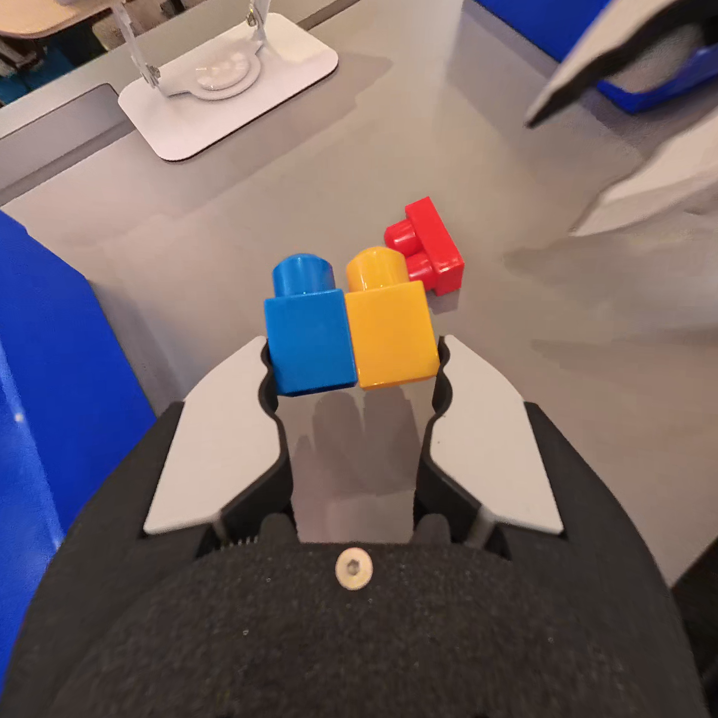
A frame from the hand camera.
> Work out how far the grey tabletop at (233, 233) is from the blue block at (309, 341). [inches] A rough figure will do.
My estimate is 8 inches.
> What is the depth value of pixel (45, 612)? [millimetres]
Roughly 47 millimetres from the viewpoint.
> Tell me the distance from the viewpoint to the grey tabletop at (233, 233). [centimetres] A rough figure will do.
27 centimetres.
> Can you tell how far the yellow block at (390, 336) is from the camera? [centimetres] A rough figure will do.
The depth is 12 centimetres.
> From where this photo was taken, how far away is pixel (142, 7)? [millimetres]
Roughly 1930 millimetres from the viewpoint.
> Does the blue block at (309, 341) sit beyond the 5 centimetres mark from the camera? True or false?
true
